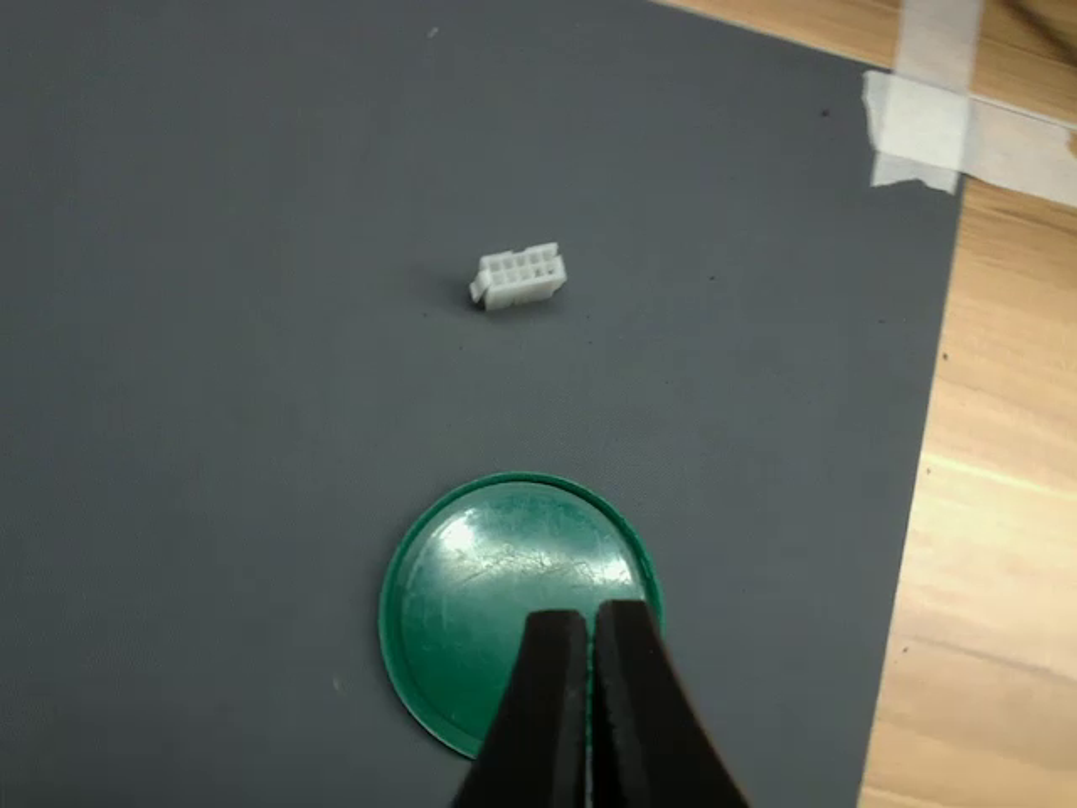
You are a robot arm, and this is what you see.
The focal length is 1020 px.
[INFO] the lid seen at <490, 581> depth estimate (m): 0.311
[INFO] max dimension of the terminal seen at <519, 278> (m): 0.030
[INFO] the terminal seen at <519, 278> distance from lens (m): 0.312
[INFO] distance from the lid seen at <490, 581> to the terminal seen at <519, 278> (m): 0.093
